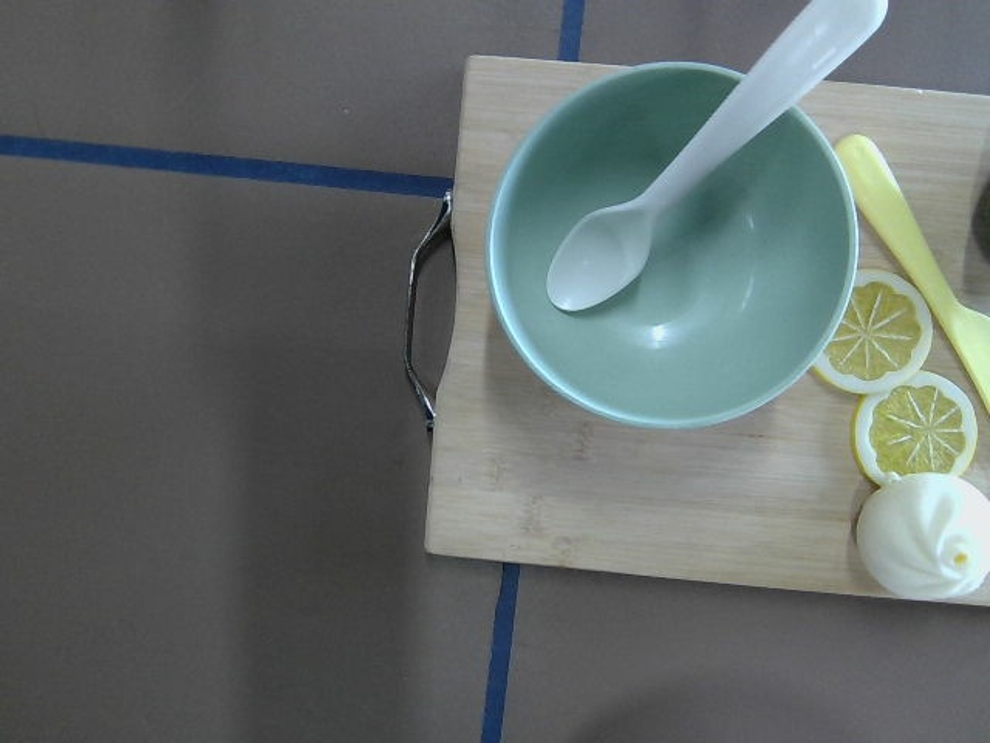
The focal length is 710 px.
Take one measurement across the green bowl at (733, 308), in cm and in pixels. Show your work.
True size ≈ 13.6 cm
Opposite edges: (515, 153), (827, 340)
Size in the image = √((827 - 515)² + (340 - 153)²) = 364 px
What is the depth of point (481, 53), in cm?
35.2
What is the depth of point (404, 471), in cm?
36.4
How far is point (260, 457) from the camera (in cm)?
36.6
